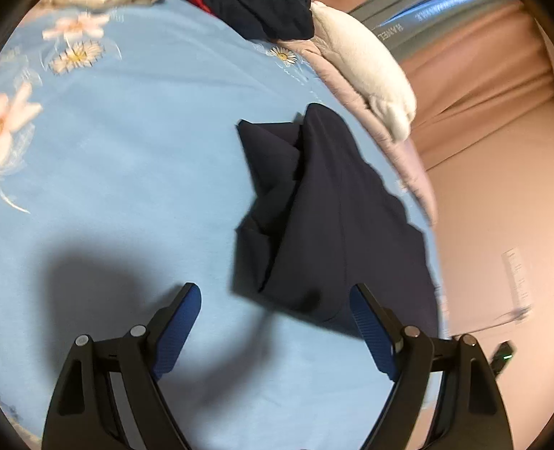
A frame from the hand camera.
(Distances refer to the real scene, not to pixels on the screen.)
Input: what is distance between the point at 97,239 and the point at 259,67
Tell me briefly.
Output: roughly 14.9 inches
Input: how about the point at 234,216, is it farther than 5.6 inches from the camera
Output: Yes.
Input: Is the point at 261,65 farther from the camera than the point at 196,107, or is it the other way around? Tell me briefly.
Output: That's the point at 261,65.
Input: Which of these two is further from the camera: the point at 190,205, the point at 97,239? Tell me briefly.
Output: The point at 190,205 is further.
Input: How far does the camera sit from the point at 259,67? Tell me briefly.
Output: Somewhere near 12.9 inches.
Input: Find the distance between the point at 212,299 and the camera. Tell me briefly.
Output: The depth is 5.6 inches.
